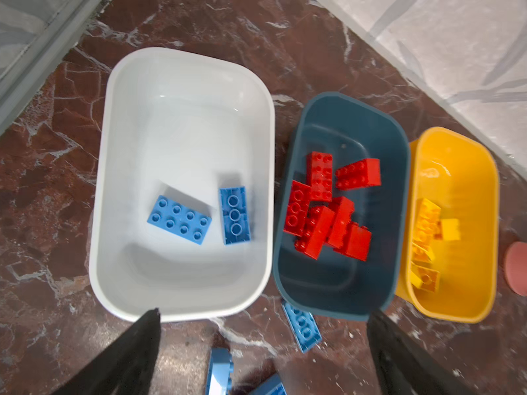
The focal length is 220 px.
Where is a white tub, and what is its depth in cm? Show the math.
Pixel: (104, 171)
Opposite edges: (177, 321), (190, 53)
Size in pixels = √((190 − 177)² + (321 − 53)²) = 268 px
True size ≈ 24.5 cm
Depth = focal length × true size / size in pixels = 220 × 24.5 / 268 = 20.1 cm
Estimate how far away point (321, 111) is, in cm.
29.9
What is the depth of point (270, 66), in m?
0.32
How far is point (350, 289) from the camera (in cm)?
31.0
